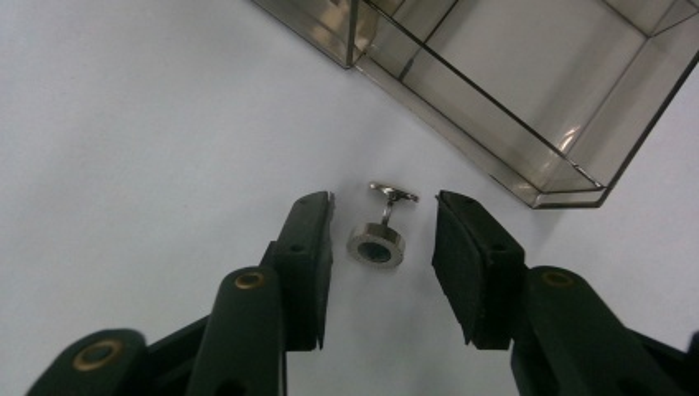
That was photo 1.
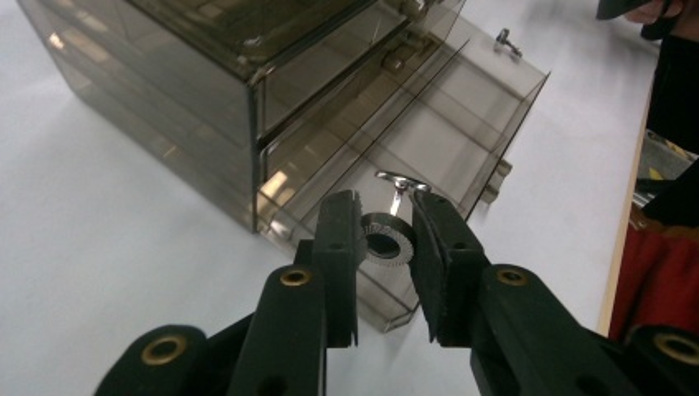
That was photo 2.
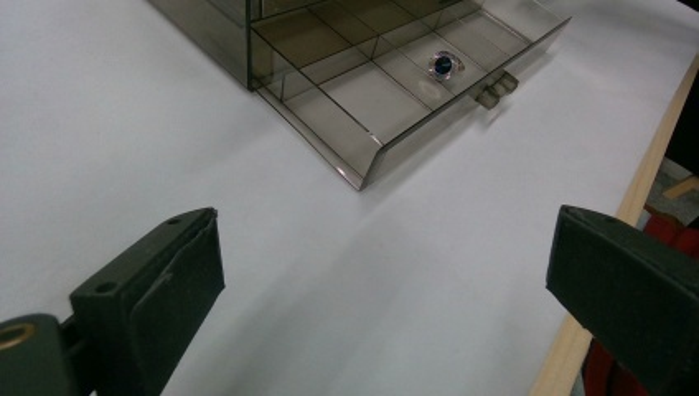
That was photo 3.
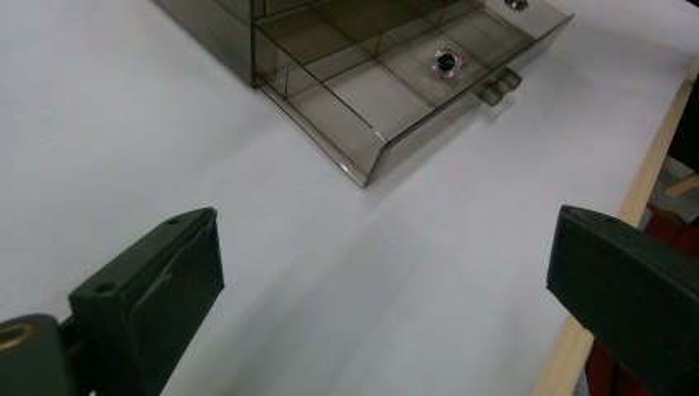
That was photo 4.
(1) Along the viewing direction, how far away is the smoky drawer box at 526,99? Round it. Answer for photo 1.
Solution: Somewhere near 0.13 m.
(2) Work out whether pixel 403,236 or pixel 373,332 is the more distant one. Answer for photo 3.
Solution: Pixel 403,236 sits farther back.
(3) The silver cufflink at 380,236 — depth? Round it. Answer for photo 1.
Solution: Estimated at 0.09 m.
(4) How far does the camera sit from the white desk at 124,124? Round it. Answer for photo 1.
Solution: Depth: 0.12 m.
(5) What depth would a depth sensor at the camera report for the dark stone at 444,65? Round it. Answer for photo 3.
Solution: 0.23 m, roughly.
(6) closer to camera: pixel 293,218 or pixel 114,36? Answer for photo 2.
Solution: That would be pixel 114,36.
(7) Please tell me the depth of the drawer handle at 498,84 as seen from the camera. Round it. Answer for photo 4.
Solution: About 0.21 m from the camera.
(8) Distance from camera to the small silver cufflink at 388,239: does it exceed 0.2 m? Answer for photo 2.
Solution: No
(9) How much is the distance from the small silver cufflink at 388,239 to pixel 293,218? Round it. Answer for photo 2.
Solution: Best guess: 0.07 m.
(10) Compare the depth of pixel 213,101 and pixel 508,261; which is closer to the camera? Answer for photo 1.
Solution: Pixel 508,261 is closer to the camera.
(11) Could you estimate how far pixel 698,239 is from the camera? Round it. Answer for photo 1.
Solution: It's about 0.13 m away.
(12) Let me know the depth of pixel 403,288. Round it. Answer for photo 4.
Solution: 0.14 m.
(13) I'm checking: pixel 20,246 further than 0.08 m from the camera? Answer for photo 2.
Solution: Yes
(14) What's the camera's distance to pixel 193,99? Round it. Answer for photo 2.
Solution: I'd say 0.12 m.
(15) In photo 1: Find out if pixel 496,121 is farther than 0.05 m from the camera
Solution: Yes
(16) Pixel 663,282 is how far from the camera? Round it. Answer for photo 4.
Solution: Roughly 0.06 m.
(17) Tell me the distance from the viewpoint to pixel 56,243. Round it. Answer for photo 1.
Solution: Approximately 0.12 m.
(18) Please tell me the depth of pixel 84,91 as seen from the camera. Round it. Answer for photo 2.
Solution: Somewhere near 0.18 m.
